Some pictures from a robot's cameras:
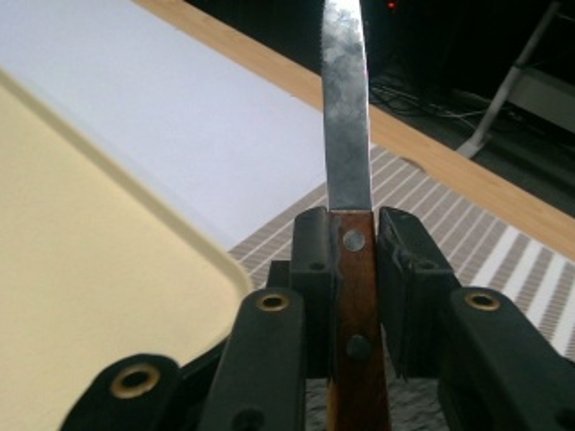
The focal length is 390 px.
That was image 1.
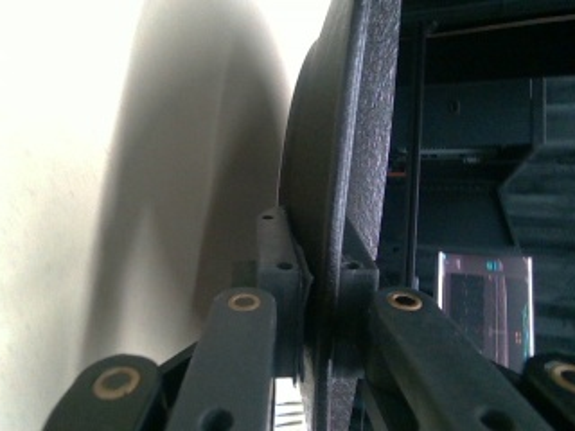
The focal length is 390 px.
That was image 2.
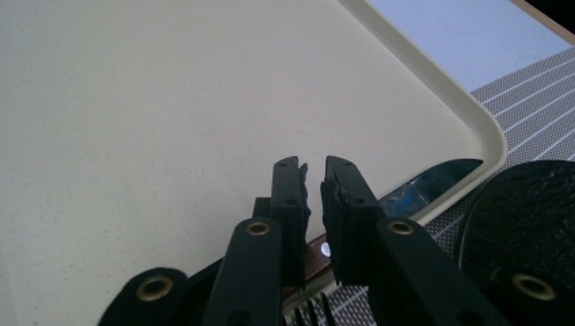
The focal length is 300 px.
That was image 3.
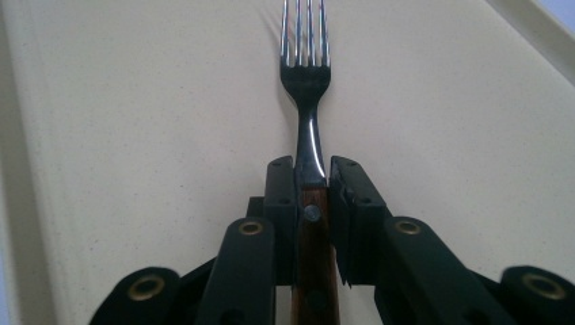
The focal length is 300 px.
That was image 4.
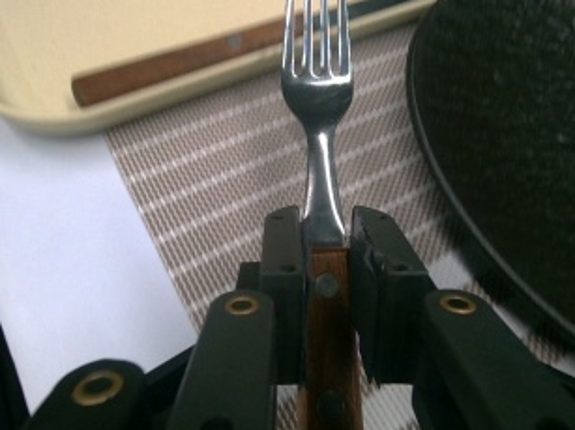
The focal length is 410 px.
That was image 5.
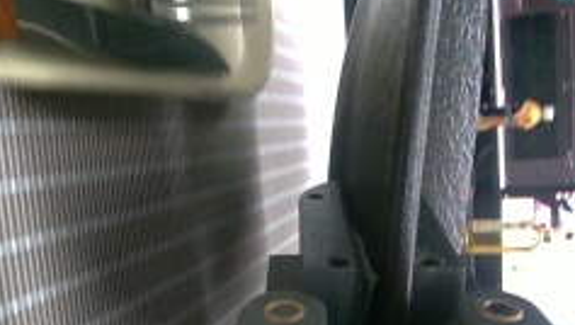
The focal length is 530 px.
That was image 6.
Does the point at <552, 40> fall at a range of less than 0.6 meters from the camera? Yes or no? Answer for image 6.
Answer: no
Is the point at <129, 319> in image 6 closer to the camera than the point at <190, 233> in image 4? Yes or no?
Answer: no
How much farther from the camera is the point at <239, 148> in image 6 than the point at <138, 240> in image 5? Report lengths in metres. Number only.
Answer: 0.100
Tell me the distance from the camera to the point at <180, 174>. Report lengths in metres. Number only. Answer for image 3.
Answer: 0.136
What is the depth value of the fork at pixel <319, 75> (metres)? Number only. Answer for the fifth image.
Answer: 0.126
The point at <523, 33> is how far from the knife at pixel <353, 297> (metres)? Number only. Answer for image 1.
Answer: 1.664
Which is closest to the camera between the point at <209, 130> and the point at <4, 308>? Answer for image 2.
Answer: point at <4, 308>
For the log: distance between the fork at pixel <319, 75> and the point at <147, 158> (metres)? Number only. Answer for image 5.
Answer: 0.067
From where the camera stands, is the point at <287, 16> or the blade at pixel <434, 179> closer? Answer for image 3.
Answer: blade at pixel <434, 179>
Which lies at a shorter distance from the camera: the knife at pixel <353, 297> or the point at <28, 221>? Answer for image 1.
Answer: knife at pixel <353, 297>
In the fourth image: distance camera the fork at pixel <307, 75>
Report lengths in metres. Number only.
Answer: 0.135
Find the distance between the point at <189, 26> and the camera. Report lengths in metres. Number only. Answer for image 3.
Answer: 0.191
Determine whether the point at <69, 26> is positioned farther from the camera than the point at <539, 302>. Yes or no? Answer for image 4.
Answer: yes
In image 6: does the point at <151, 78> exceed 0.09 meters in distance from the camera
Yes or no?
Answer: yes
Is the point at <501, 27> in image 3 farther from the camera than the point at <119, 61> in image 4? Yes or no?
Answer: yes
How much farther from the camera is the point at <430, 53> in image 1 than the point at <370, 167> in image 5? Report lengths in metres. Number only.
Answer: 1.478
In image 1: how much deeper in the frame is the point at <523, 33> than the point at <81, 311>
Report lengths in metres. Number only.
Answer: 1.101
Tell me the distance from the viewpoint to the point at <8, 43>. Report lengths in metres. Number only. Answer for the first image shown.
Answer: 0.438
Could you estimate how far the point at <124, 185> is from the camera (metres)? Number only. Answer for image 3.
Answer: 0.128
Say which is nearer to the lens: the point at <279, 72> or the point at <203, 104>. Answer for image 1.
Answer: point at <203, 104>
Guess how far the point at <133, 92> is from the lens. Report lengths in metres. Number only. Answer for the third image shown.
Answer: 0.155
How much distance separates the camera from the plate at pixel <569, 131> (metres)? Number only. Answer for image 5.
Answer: 0.161
